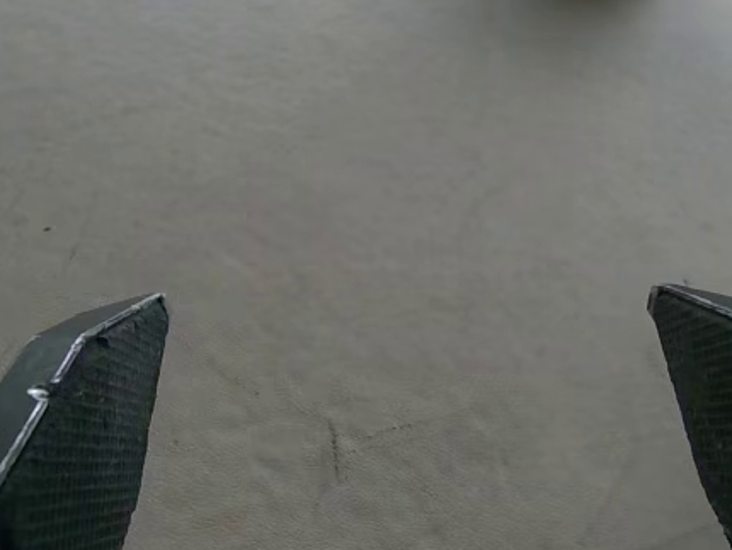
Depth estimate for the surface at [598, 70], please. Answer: 22.1 centimetres
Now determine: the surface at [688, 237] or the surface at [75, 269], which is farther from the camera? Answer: the surface at [688, 237]
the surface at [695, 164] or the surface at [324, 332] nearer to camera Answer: the surface at [324, 332]
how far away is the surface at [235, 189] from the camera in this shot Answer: 16.3 centimetres
